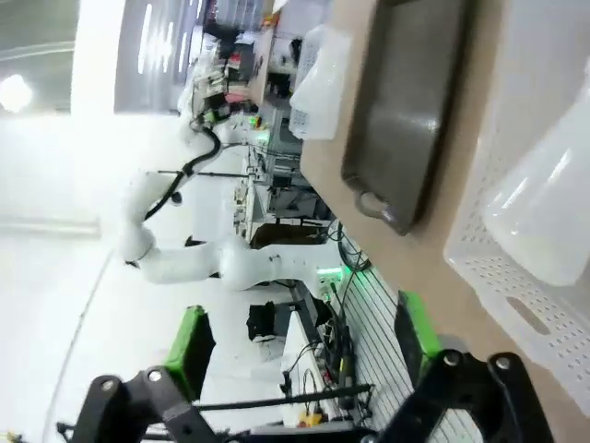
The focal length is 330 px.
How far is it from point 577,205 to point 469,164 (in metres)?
0.205

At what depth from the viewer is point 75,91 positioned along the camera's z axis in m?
3.046

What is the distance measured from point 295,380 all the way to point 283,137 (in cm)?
195.9

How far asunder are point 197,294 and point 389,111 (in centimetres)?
304.3

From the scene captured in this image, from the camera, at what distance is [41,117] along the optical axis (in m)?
3.020

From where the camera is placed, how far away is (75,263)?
3091 mm

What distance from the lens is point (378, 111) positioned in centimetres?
59.4

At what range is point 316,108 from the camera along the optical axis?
2.478 ft

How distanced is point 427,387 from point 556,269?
0.585 feet

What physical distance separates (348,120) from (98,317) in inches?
114.40

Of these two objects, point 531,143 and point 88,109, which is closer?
point 531,143

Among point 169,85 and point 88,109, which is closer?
point 88,109

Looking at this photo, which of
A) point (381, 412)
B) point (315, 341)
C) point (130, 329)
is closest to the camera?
point (381, 412)

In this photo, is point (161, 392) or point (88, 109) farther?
point (88, 109)

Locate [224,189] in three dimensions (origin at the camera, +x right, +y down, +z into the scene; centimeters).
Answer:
(-79.1, -44.3, 366.5)

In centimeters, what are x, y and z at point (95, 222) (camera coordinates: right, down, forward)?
(-242.3, -7.9, 356.3)

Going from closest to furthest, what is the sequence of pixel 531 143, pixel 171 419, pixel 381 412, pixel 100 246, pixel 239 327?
1. pixel 171 419
2. pixel 531 143
3. pixel 381 412
4. pixel 239 327
5. pixel 100 246

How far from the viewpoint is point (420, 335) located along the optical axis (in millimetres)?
113

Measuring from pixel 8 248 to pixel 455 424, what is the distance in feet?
14.540

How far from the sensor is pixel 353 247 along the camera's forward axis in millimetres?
1025

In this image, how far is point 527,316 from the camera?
0.225 metres

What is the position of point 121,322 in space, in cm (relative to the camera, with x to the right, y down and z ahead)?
(-157.4, 84.0, 266.7)

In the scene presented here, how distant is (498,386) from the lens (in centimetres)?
8.1
